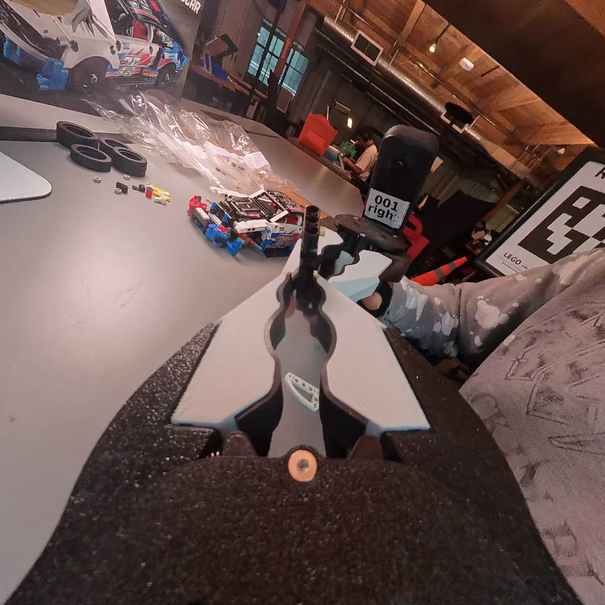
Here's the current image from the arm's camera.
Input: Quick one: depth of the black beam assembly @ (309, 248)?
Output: 0.120m
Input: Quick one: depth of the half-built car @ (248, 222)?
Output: 0.371m
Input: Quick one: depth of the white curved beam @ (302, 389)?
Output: 0.247m
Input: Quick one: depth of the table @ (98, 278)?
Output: 0.223m
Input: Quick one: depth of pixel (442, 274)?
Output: 2.374m
